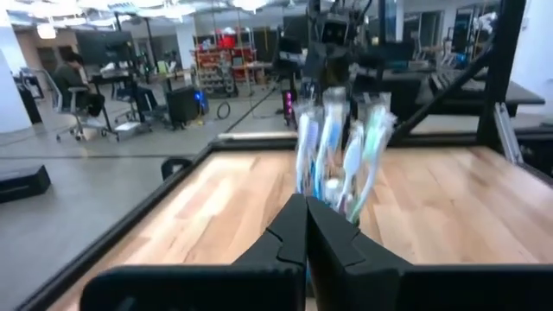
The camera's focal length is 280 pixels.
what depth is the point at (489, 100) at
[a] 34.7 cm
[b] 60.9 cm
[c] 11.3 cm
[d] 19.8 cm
[b] 60.9 cm

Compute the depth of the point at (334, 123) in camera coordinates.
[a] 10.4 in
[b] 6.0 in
[a] 10.4 in

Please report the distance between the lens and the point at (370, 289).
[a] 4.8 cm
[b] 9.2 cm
[a] 4.8 cm

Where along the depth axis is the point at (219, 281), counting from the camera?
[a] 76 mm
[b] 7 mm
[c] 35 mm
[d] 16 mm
[c] 35 mm

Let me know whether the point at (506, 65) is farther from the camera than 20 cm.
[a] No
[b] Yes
[b] Yes

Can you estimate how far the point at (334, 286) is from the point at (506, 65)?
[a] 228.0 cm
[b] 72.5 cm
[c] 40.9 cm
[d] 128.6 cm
[b] 72.5 cm

